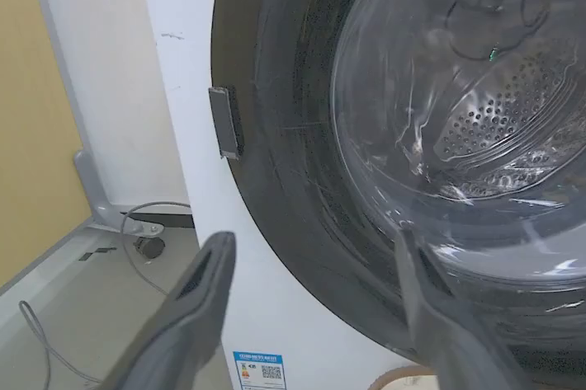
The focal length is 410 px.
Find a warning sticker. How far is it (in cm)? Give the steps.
Position in the image: (259, 368)
Opposite edges: (238, 376), (285, 379)
Size in pixels = √((285 − 238)² + (379 − 376)²) = 47 px
True size ≈ 6.8 cm
Distance = focal length × true size / size in pixels = 410 × 6.8 / 47 = 59.3 cm
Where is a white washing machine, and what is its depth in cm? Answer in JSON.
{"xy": [556, 96], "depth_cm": 38.1}
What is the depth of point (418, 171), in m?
0.428
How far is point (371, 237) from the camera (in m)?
0.417
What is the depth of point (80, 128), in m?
1.002
